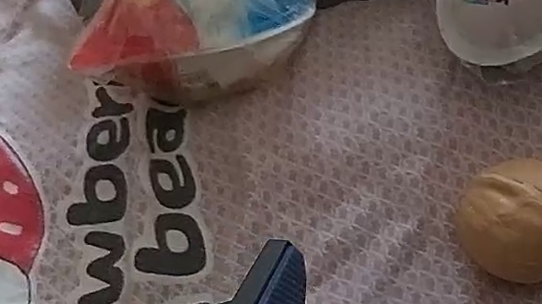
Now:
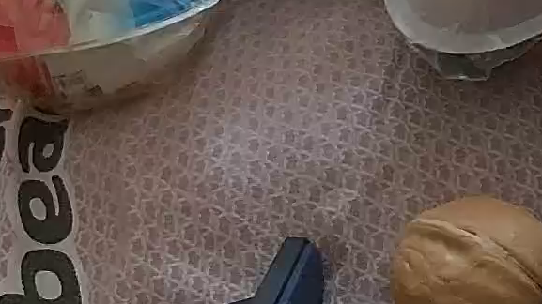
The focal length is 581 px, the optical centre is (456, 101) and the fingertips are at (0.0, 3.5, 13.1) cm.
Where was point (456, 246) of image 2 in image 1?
[508, 192]
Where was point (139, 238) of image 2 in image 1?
[256, 199]
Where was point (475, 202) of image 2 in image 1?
[521, 162]
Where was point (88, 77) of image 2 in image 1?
[209, 75]
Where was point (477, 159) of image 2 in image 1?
[522, 132]
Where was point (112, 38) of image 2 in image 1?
[234, 43]
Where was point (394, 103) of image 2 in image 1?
[455, 90]
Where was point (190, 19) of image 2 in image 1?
[294, 28]
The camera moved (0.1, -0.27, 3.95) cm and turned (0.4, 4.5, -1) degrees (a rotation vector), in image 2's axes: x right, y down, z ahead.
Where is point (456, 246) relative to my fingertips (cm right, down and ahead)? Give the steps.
In image 1: (508, 192)
Lens distortion: small
Corrected for the turn = (508, 192) rotated by (-0.4, -4.5, 1) degrees = (461, 196)
Disparity in y = 196 − 246 = -50 px
Pixels from centre = 196 − 101 = 95 px
Depth = (focal length × move down − pixels from centre × move ahead) ÷ disparity = (581 × (-0.27) − 95 × 3.95) ÷ (-50) = (-156.87 − 375.25) ÷ (-50) = -532.12 ÷ (-50) = 10.6 cm
Right of the camera = (x − centre x) × depth ÷ focal length = (456 − 456) × 10.6 ÷ 581 = 0.0 cm
Down from the camera = (y − centre y) × depth ÷ focal length = (246 − 101) × 10.6 ÷ 581 = 2.6 cm
Offset = (right, down, depth) − fingertips = (0.0, 2.6, 10.6) − (0.0, 3.5, 13.1) = (0.0, -0.9, -2.5) cm
Would closing now pinch that exact spot? maybe
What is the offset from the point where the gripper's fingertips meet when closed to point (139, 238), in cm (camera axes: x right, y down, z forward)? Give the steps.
In image 1: (256, 199)
Lens distortion: too large to triangulate
Estimated depth ≈ 11.6 cm
Right of the camera ≈ -7.2 cm
Down from the camera ≈ 3.1 cm
Offset = (right, down, depth) − fingertips = (-7.2, 3.1, 11.6) − (0.0, 3.5, 13.1) = (-7.2, -0.4, -1.5) cm
Would closing now pinch that exact spot? no
